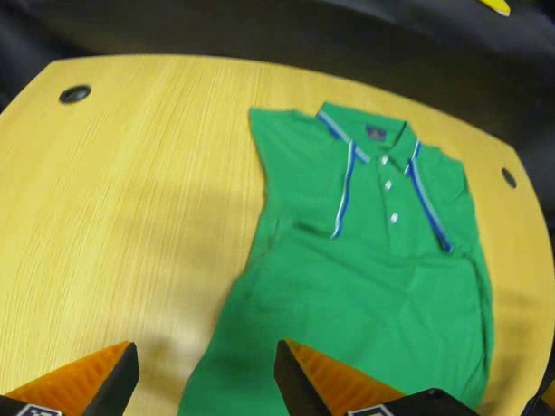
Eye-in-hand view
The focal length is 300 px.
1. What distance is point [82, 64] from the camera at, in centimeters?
37.1
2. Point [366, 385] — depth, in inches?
3.6
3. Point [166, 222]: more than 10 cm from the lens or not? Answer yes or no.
yes
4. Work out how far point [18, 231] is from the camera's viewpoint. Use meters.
0.227
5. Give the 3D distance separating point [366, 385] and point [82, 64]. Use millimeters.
598
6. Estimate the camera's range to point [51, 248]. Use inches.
9.0
